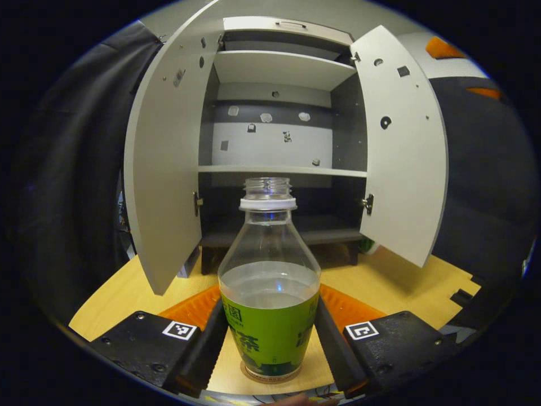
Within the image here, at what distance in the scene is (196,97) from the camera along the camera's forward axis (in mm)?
304

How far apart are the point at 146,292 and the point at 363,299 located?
56.0 centimetres

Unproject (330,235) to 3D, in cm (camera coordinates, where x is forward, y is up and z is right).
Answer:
(47.7, -10.2, 16.8)

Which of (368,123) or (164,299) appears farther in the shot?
(368,123)

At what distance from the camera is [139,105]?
127 millimetres

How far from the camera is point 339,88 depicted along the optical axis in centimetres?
55.6

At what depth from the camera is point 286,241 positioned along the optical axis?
0.319 feet

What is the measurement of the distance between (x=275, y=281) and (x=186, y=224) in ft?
0.97

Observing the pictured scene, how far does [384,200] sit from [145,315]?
48.8 cm

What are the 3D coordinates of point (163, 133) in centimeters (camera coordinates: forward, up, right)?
(20.3, 11.0, -14.9)

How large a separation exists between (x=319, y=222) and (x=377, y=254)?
27.6cm

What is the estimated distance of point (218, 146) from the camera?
0.65 metres

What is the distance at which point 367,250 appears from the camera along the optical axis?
569 millimetres

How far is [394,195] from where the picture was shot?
1.150 feet

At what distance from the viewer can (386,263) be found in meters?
0.49

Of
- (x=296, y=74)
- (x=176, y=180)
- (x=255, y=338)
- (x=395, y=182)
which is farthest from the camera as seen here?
(x=296, y=74)

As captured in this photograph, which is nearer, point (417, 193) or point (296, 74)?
point (417, 193)

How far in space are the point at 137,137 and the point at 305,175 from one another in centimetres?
59.7

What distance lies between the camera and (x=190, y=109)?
287mm

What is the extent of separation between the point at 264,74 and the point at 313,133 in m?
0.35

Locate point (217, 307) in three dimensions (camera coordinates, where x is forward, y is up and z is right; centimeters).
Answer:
(9.9, -7.9, -3.6)

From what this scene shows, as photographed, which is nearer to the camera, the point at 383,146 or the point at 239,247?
the point at 239,247

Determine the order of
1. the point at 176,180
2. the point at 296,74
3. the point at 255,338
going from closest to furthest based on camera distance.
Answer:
the point at 255,338 → the point at 176,180 → the point at 296,74
